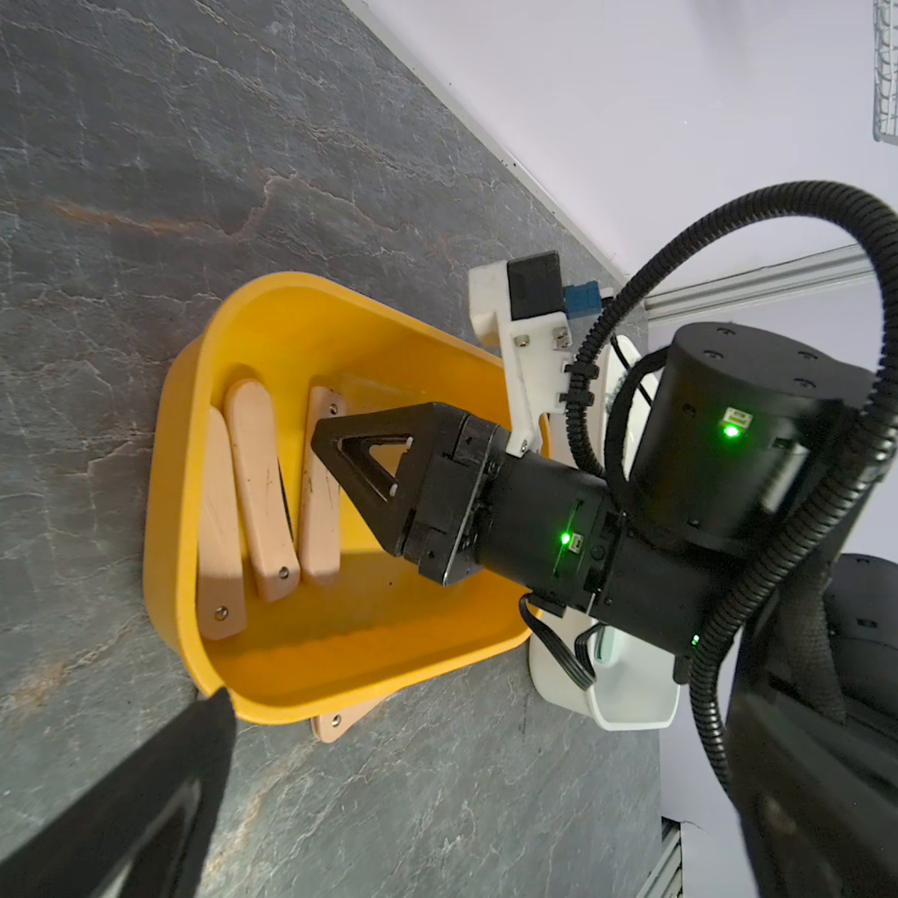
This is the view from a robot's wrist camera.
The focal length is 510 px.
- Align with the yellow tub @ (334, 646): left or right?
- Left.
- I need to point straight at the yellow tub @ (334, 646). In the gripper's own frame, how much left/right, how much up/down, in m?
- Left: 0.063m / down: 0.110m.
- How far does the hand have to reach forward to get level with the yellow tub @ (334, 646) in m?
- 0.119m.
